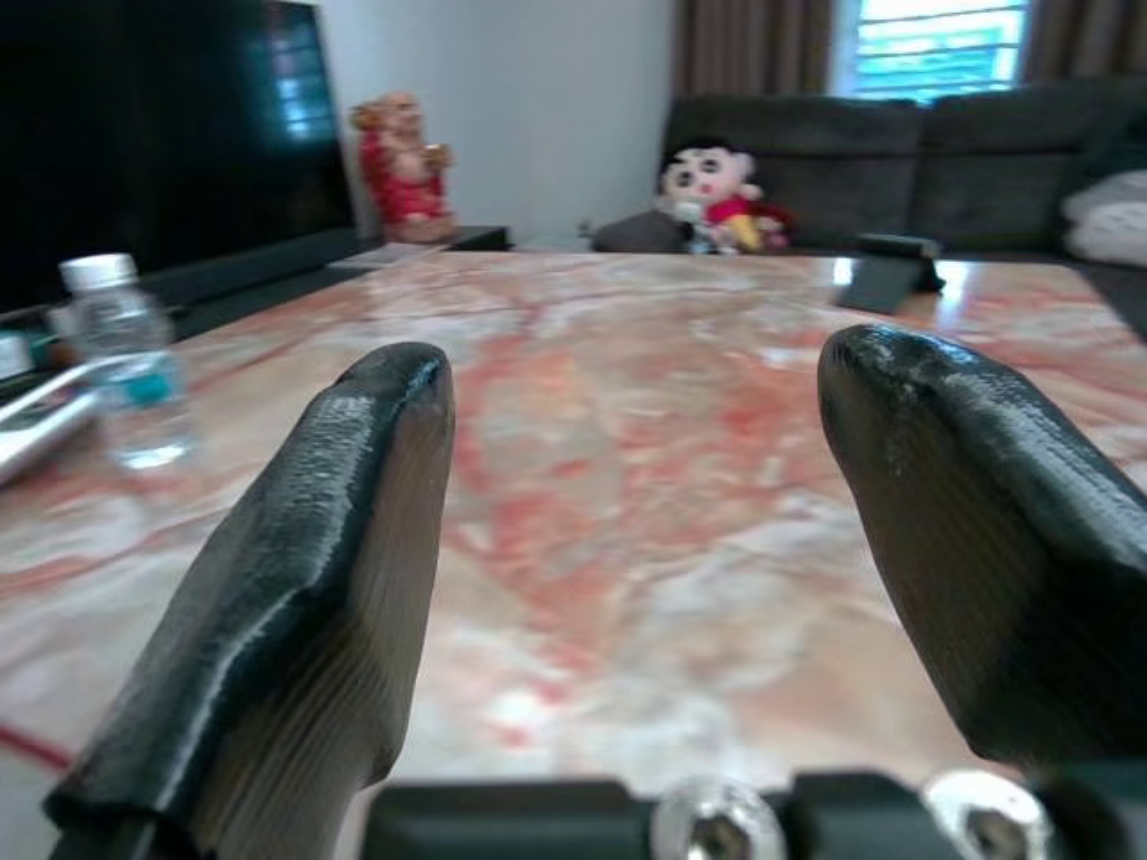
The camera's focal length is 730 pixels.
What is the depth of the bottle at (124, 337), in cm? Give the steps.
Real size: about 13.9 cm
Opposite edges: (105, 256), (155, 467)
Size in the image = sqrt((155 - 105)^2 + (467 - 256)^2) = 217 px
Depth = focal length * real size / size in the image = 730 * 13.9 / 217 = 46.8 cm
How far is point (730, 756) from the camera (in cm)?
24.8
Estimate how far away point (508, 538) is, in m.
0.380
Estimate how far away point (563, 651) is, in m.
0.300
